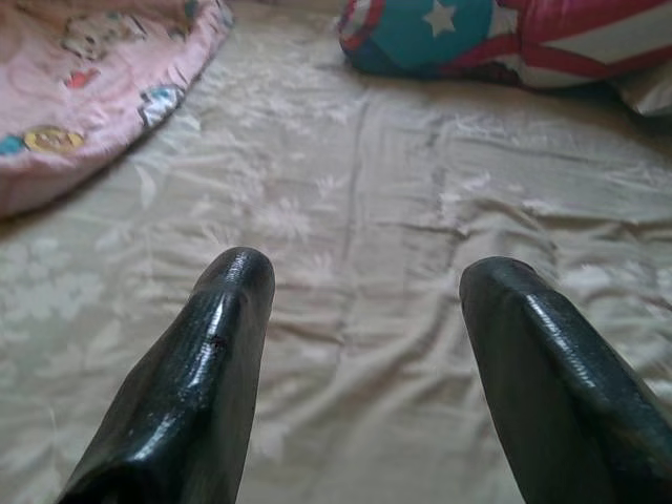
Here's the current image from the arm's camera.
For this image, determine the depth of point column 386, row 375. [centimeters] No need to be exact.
43
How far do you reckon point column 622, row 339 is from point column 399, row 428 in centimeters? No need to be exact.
30
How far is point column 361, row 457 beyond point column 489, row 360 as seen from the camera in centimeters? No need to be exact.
28
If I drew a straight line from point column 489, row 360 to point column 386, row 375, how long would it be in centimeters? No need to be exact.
35
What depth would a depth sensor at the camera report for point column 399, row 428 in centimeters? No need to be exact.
39
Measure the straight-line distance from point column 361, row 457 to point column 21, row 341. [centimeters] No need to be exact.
35
